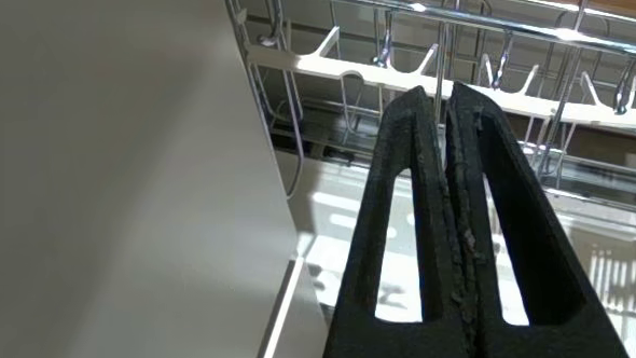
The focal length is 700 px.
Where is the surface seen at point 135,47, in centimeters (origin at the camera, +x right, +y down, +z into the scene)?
(-5.4, -3.9, 21.1)

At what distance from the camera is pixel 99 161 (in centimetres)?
20.5

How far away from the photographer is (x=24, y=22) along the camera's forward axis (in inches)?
6.28

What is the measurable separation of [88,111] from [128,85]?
23 mm

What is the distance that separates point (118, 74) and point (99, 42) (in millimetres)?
14

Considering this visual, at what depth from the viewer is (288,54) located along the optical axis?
1.565 ft

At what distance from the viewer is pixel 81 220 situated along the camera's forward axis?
0.201 m

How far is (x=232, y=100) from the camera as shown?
1.011ft

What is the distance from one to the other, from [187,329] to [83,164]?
125 mm

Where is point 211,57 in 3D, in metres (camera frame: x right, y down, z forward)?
(-0.041, -0.047, 0.272)

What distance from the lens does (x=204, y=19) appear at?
0.257m

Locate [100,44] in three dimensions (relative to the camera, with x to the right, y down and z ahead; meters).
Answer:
(-0.059, -0.037, 0.192)

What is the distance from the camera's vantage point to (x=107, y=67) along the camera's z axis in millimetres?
198

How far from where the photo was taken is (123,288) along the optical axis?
235mm

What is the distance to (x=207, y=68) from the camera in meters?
0.272
